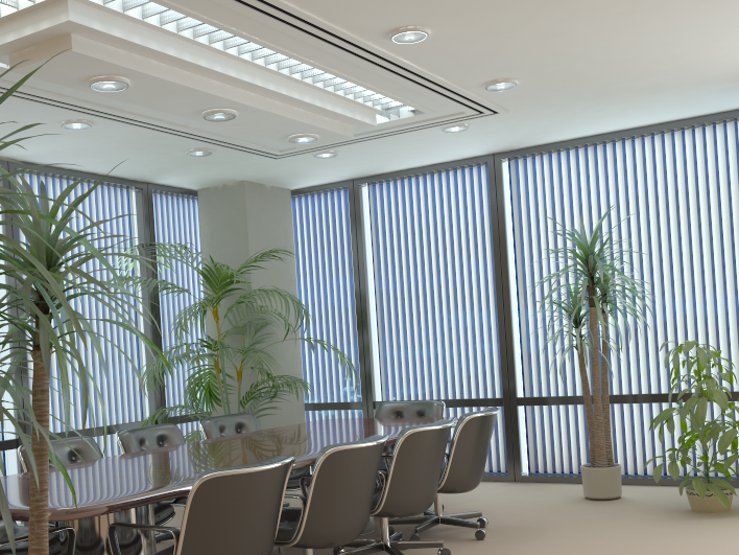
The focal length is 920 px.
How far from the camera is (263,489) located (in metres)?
3.97

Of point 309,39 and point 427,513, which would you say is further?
point 427,513

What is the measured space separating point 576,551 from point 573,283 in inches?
109

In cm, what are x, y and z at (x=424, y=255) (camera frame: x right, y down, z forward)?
(54, -21, 918)

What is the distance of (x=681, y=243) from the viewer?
7988mm

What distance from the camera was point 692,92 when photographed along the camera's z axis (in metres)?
7.02

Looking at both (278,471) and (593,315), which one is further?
(593,315)

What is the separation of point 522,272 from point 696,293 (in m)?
1.55

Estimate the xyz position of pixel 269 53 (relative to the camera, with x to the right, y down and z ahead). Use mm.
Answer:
(-579, -1285, 5401)

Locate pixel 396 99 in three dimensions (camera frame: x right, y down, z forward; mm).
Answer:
(180, -1225, 6520)

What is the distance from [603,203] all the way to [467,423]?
3117 mm

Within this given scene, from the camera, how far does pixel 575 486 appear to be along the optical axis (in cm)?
805

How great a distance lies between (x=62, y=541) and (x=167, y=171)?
4.49m

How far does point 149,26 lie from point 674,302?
203 inches

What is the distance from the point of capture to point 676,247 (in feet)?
26.1

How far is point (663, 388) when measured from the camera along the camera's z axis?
26.2 feet

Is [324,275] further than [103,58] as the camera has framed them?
Yes

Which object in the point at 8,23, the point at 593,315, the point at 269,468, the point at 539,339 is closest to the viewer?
the point at 269,468

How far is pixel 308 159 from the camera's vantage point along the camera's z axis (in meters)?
8.31

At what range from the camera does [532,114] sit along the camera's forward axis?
24.0 ft

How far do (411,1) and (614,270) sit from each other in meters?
3.45

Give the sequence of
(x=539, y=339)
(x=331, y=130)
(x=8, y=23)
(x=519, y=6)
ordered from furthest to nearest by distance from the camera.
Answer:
1. (x=539, y=339)
2. (x=331, y=130)
3. (x=519, y=6)
4. (x=8, y=23)

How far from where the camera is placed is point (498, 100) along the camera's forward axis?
6807 mm
